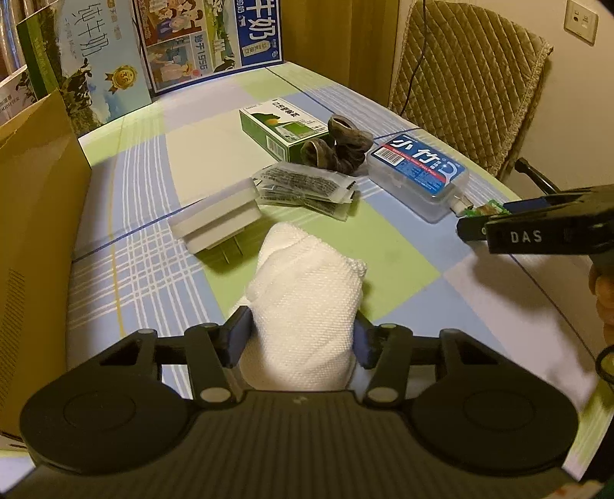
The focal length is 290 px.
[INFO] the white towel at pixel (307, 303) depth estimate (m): 0.131
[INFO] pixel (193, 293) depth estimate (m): 0.193
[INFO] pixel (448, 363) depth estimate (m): 0.069
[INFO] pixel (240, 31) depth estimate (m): 0.440
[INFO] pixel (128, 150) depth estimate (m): 0.329
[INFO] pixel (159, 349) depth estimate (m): 0.085
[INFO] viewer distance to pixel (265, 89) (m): 0.429
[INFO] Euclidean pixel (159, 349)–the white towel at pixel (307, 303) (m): 0.070
